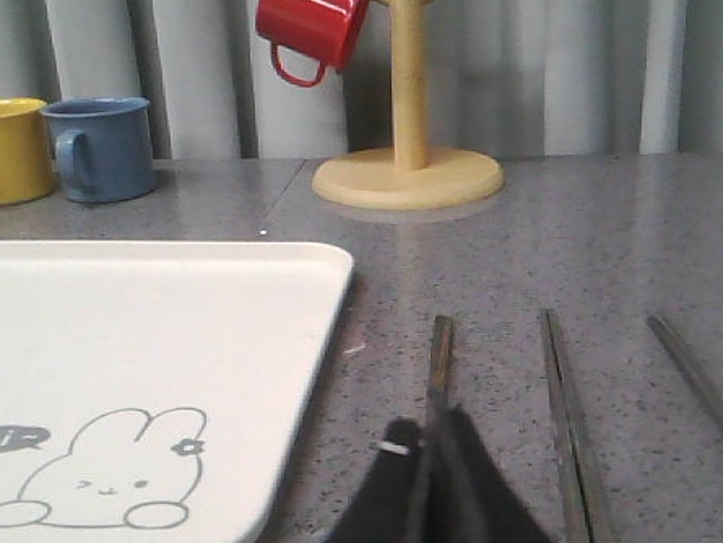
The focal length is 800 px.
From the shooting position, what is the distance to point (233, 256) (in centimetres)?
47.2

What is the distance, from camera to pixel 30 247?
486 mm

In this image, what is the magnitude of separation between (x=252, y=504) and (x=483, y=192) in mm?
369

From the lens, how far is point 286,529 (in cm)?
26.0

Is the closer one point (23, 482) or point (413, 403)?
point (23, 482)

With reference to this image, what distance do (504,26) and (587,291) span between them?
33.4 centimetres

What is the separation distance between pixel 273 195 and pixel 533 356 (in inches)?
12.13

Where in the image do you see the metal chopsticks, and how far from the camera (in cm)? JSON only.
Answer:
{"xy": [572, 438], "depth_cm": 29.2}

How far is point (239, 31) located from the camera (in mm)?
711

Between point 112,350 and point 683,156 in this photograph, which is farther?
point 683,156

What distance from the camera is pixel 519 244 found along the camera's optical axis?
1.604 feet

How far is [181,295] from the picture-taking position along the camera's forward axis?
1.424ft

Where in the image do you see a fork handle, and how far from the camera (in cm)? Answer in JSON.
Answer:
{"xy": [439, 351], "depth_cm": 36.1}

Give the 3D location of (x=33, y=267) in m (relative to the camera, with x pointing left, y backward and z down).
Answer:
(0.189, -0.480, -0.003)

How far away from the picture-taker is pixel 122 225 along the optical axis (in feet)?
1.827

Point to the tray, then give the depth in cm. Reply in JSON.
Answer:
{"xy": [98, 376], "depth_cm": 35.7}

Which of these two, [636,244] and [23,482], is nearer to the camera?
[23,482]

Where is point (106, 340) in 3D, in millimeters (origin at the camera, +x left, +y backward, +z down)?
(120, -389, 32)

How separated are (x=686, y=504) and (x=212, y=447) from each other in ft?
0.547

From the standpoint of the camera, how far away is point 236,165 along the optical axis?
0.699m
